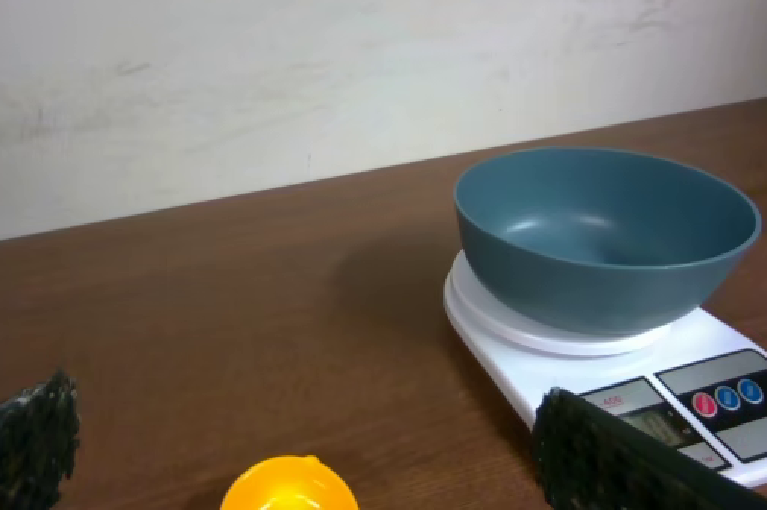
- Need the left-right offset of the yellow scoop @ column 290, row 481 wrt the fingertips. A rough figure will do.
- Estimate: 1 centimetre to the left.
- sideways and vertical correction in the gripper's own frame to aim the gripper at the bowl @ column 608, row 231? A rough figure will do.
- To center the bowl @ column 608, row 231 on the tool axis, the gripper moves 22 centimetres to the right and 9 centimetres down.
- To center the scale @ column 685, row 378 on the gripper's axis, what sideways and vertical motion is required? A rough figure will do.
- Move 21 centimetres to the right and 12 centimetres down.
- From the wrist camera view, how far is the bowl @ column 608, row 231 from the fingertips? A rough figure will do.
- Approximately 36 centimetres.
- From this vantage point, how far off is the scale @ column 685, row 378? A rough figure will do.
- That's 28 centimetres.
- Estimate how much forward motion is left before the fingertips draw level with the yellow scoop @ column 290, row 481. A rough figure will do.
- I'd say 10 centimetres.
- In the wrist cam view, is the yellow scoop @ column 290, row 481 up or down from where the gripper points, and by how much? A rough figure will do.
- 15 centimetres down.
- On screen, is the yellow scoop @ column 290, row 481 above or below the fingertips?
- In the image, the yellow scoop @ column 290, row 481 is below the fingertips.
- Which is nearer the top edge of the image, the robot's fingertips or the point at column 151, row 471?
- The robot's fingertips are closer to the top edge than the point at column 151, row 471.
